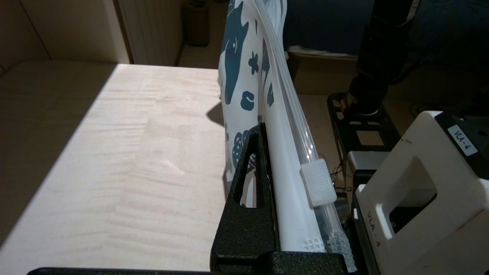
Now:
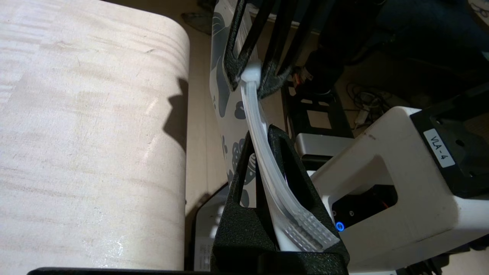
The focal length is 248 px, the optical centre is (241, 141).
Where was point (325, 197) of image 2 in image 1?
[379, 205]
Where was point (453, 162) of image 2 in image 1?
[476, 150]
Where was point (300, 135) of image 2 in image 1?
[351, 153]
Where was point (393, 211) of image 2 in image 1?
[434, 205]
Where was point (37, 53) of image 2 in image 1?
[154, 105]
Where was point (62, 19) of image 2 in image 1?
[165, 83]
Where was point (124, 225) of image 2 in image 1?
[211, 203]
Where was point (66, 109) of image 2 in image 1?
[173, 136]
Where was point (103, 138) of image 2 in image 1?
[195, 152]
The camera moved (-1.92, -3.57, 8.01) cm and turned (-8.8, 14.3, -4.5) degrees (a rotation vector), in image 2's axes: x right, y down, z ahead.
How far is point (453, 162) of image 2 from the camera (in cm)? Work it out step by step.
Same point in image 1: (476, 150)
Lens distortion: too large to triangulate
Depth by eye ≈ 21.9 cm
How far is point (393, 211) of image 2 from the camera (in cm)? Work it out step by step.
Same point in image 1: (434, 205)
Lens distortion: small
Without the rotation = (434, 205) rotated by (8.8, -14.3, 4.5) degrees = (343, 170)
Parallax in x = 343 − 393 = -50 px
Pixels from centre = 343 − 241 = 102 px
Depth = (focal length × move right − pixels from centre × move ahead) ÷ parallax = (248 × (-1.92) − 102 × 8.01) ÷ (-50) = (-476.16 − 817.02) ÷ (-50) = -1293.18 ÷ (-50) = 25.9 cm
